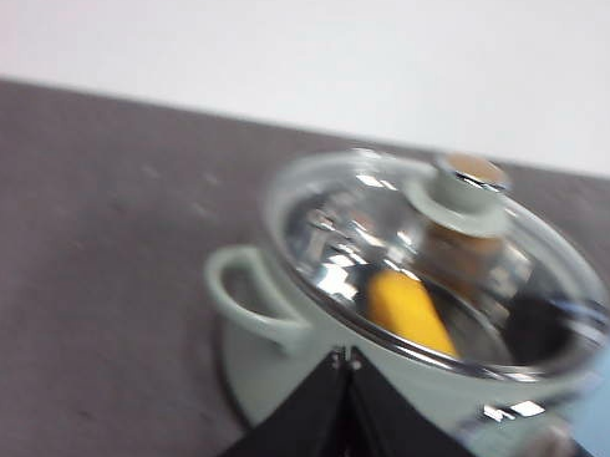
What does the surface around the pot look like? A dark grey-brown flat surface
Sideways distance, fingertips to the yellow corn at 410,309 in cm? 4.5 centimetres right
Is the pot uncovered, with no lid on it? No, it has a lid
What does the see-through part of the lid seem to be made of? Clear glass
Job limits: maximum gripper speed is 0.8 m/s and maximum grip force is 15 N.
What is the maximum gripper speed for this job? 0.8 m/s
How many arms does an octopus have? Eight
